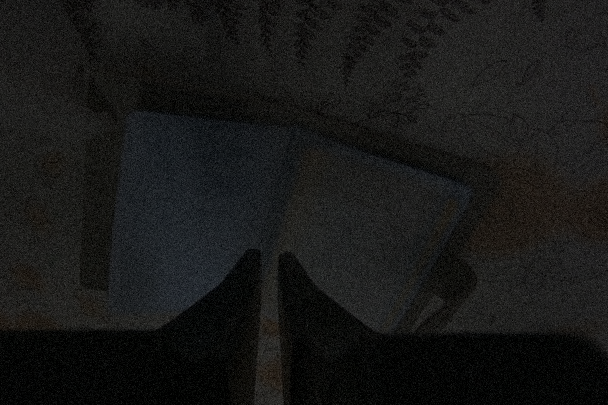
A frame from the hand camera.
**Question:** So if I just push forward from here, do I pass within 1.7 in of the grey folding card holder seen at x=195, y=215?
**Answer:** yes

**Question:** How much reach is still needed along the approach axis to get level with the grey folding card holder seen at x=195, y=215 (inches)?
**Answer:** 1.1 in.

